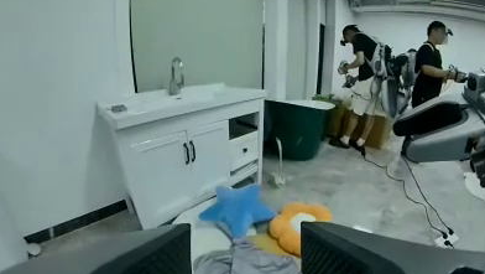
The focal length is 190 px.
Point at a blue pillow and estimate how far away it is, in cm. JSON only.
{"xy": [238, 210], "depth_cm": 82.0}
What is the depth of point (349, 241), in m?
0.07
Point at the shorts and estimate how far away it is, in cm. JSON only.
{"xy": [364, 91], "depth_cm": 173.5}
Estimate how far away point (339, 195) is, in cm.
130.4
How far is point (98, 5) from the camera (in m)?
0.78
